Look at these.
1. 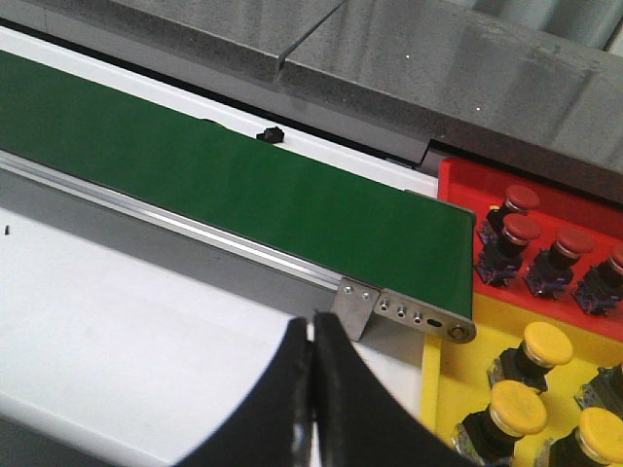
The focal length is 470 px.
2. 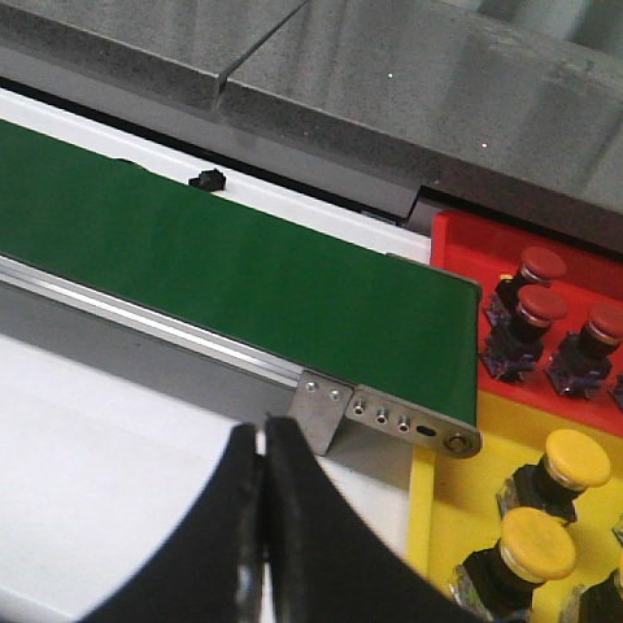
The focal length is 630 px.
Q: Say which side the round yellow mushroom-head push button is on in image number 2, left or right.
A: Right
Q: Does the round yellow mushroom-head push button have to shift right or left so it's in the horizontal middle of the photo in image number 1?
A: Left
